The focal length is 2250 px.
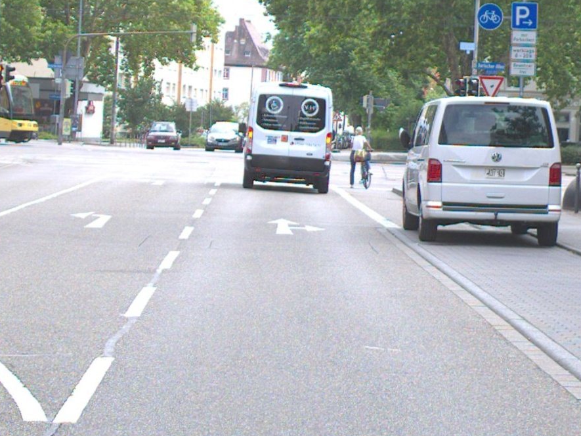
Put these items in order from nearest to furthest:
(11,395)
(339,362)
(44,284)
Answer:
1. (11,395)
2. (339,362)
3. (44,284)

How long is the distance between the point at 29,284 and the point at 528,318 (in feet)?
15.4

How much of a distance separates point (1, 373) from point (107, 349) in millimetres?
1606

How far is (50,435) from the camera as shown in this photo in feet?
34.9

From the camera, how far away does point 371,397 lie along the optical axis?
40.7 feet

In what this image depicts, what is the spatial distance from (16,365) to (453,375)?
2.65 m

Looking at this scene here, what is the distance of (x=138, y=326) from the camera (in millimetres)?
16133

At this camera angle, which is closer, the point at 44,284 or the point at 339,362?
the point at 339,362

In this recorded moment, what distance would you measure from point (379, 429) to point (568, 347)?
4427 mm

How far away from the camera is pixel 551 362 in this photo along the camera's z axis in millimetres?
14503

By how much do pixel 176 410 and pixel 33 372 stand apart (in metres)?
1.69

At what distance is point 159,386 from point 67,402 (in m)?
0.99

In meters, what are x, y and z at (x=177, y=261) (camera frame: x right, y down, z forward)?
(-1.18, 0.45, 23.64)

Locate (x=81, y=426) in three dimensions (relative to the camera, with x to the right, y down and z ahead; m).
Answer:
(-1.02, 1.01, 11.03)

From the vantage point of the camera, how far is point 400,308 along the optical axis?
729 inches

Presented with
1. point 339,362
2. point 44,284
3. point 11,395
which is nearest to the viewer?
point 11,395

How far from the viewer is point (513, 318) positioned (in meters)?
17.7

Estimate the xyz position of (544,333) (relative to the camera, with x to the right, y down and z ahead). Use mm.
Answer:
(1864, 839, 16511)

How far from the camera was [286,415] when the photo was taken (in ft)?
37.7

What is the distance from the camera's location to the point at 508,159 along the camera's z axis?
29.5 m

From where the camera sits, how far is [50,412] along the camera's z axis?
11473 millimetres

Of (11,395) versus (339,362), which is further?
(339,362)
